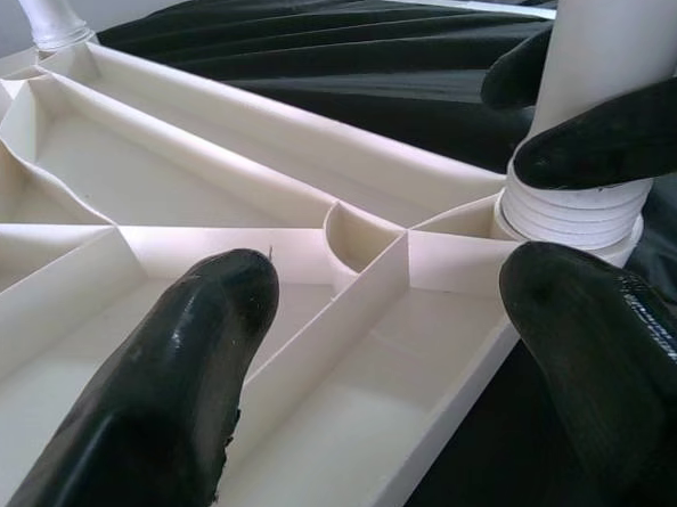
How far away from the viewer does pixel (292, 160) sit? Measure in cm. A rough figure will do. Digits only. 31
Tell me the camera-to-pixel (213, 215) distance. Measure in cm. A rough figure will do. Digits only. 27
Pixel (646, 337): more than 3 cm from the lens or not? yes
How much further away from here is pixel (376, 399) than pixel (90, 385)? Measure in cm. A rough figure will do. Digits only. 11
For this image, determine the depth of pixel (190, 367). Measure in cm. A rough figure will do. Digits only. 6
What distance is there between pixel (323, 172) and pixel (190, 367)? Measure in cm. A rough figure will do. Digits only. 24
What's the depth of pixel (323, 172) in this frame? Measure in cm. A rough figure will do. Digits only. 30
